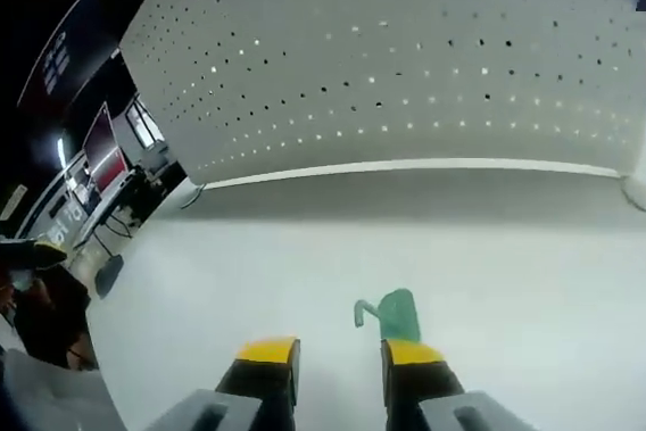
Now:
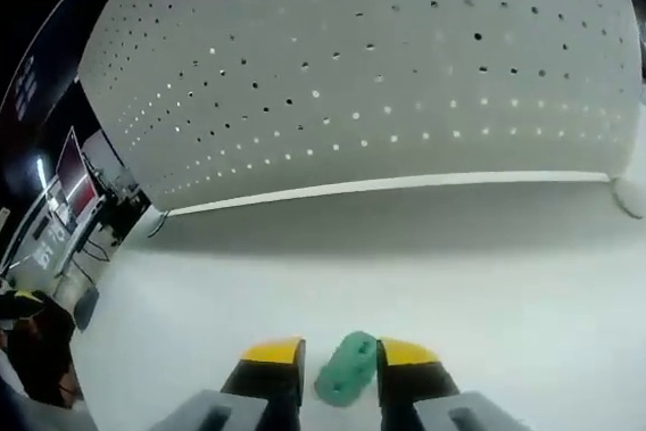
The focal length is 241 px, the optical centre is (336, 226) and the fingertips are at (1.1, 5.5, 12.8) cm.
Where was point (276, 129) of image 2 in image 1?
[310, 112]
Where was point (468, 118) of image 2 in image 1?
[489, 113]
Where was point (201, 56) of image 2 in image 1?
[246, 44]
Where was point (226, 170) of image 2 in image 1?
[262, 147]
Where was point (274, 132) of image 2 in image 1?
[308, 115]
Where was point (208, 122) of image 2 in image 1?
[248, 103]
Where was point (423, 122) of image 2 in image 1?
[445, 113]
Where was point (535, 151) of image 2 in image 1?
[551, 146]
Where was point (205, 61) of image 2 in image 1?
[247, 50]
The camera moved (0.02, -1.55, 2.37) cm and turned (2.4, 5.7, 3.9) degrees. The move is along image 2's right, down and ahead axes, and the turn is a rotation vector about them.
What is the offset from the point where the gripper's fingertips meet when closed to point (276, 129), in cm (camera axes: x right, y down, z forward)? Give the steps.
Same point in image 1: (310, 112)
Lens distortion: small
Corrected for the turn = (310, 112) rotated by (-2.4, -5.7, -3.9) degrees = (279, 125)
Parallax in y = 125 - 129 = -4 px, too small to triangulate
Depth ≈ 20.2 cm
Right of the camera ≈ -5.4 cm
Down from the camera ≈ -8.9 cm
From the fingertips = (right, down, depth) - fingertips = (-5.4, -8.9, 20.2) - (1.1, 5.5, 12.8) = (-6.5, -14.4, 7.4) cm
Is that point where the fingertips would close? no
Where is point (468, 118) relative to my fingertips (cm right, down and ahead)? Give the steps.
Same point in image 1: (489, 113)
Lens distortion: too large to triangulate
Depth ≈ 15.1 cm
Right of the camera ≈ 10.1 cm
Down from the camera ≈ -8.3 cm
From the fingertips = (right, down, depth) - fingertips = (10.1, -8.3, 15.1) - (1.1, 5.5, 12.8) = (9.0, -13.8, 2.3) cm
Is that point where the fingertips would close? no
